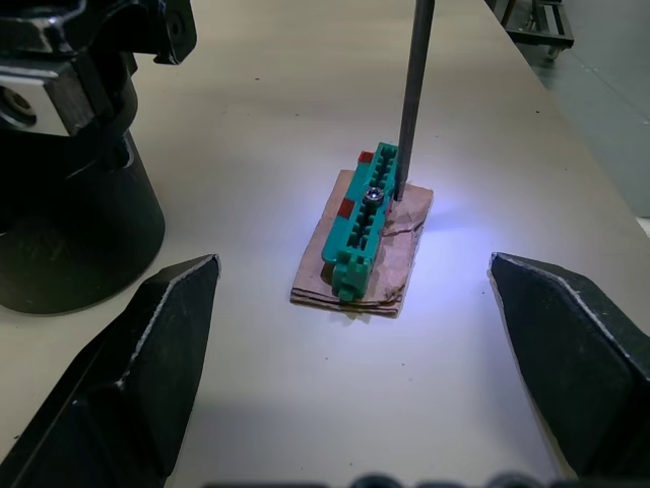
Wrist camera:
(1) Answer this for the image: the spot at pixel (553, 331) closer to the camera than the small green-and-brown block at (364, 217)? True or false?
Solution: true
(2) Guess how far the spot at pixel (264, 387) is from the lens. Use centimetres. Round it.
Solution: 9 cm
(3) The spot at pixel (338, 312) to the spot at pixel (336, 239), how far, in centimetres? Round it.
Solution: 2 cm
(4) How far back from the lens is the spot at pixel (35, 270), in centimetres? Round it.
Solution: 8 cm
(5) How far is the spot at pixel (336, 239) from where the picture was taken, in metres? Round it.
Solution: 0.10 m
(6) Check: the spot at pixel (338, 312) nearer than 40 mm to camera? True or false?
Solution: false
